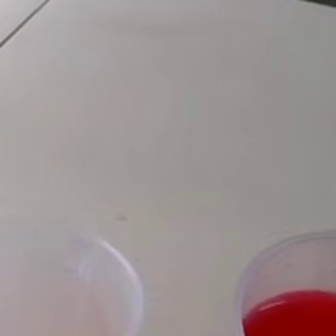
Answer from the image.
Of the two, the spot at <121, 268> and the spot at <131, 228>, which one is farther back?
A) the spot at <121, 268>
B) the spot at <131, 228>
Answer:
B
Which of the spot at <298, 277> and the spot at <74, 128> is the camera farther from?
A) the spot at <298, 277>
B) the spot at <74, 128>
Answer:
B
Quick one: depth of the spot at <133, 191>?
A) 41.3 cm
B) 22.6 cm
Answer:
A
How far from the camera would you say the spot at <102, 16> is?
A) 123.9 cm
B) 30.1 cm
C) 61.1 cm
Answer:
C
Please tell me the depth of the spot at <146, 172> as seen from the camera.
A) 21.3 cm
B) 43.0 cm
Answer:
B
